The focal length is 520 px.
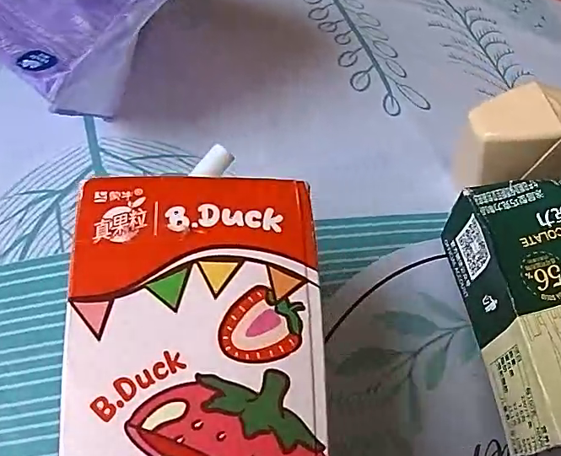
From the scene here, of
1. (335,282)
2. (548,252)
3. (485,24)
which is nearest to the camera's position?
(548,252)

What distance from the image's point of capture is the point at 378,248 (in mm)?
158

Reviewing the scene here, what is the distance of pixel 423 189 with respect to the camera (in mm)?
176

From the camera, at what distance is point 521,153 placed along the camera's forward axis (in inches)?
4.96

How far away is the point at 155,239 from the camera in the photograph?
95mm

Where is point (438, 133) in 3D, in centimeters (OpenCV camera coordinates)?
(6.1, -3.9, 19.3)

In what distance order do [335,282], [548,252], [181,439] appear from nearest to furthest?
1. [181,439]
2. [548,252]
3. [335,282]

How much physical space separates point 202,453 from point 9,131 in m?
0.125

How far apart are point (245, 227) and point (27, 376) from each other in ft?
0.220

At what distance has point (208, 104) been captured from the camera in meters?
0.171

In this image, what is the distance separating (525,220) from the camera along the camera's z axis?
5.19 inches

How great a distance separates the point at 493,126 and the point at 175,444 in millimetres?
106

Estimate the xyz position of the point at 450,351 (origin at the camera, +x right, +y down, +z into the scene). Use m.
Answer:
(0.051, 0.034, 0.147)

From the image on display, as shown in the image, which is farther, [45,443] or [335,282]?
[335,282]

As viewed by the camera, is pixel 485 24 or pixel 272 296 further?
pixel 485 24

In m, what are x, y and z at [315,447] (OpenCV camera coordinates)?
(0.007, 0.036, 0.080)

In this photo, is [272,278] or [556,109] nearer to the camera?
[272,278]

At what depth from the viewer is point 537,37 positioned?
27.1cm

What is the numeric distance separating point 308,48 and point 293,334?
143mm

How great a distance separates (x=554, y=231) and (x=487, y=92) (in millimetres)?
111

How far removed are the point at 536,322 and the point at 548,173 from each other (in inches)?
1.68

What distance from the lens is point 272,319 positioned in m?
0.091

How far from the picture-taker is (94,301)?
8.6 cm
